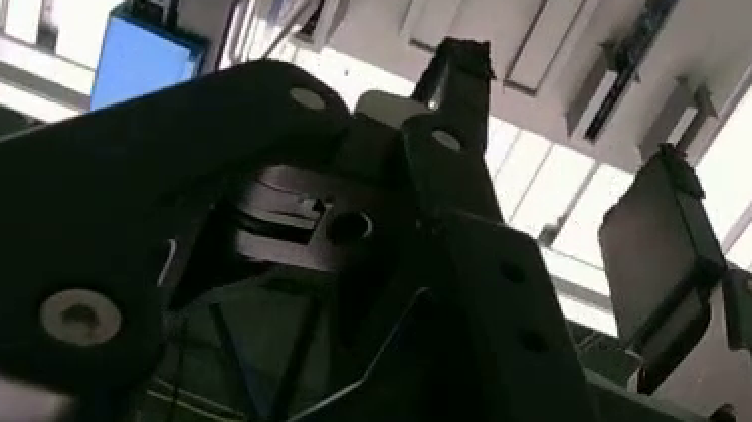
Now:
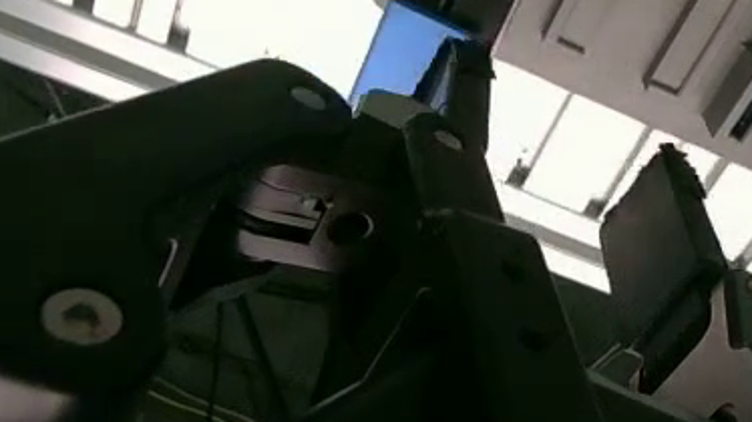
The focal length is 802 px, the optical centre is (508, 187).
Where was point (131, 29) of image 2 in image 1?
[0, 28]
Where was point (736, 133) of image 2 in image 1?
[590, 134]
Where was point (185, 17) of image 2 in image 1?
[55, 16]
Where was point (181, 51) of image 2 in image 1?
[51, 50]
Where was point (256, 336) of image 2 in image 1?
[222, 327]
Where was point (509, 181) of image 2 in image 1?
hidden
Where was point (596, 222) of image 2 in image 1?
hidden
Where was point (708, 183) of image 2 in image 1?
[582, 183]
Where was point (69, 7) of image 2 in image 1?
out of view
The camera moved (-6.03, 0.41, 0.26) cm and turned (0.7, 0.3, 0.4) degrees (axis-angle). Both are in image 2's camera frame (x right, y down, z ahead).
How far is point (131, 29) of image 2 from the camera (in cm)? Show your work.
Match in image 1: (0, 28)
Lens distortion: too large to triangulate
Estimated depth ≈ 33.6 cm
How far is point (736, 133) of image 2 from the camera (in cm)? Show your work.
Match in image 1: (590, 134)
Lens distortion: small
Without the rotation = (590, 134) rotated by (-0.7, -0.3, -0.4) degrees = (585, 143)
Shift in x = 585 − 736 = -151 px
Pixels from centre = 585 − 508 = 77 px
Depth = (focal length × move right − pixels from centre × move ahead) ÷ shift = (802 × (-6.03) − 77 × 0.26) ÷ (-151) = (-4836.06 − 20.02) ÷ (-151) = -4856.08 ÷ (-151) = 32.2 cm
